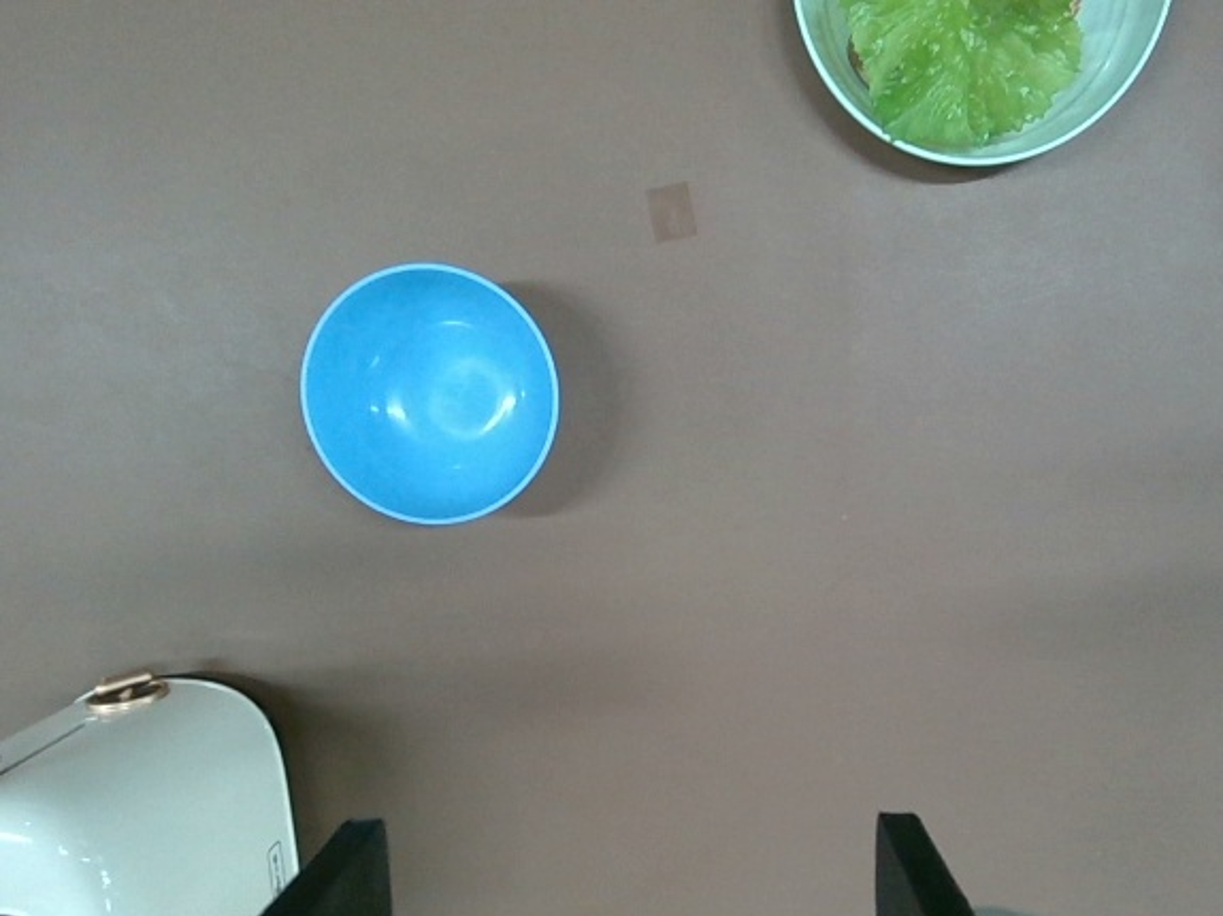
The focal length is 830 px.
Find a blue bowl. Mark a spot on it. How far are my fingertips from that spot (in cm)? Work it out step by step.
Where the fingertips would meet: pixel (636, 832), depth: about 16.4 cm
Blue bowl: pixel (429, 388), depth: about 47.5 cm
Ahead = object depth - fingertip depth = 47.5 - 16.4 = 31.1 cm
Right of the fingertips: about -13.9 cm
Down from the fingertips: about -13.8 cm
Distance = sqrt(ahead^2 + right^2 + down^2) = sqrt(31.1^2 + (-13.9)^2 + (-13.8)^2) = 36.8 cm
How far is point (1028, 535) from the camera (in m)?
0.490
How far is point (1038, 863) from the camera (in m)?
0.528
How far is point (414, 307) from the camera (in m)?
0.456
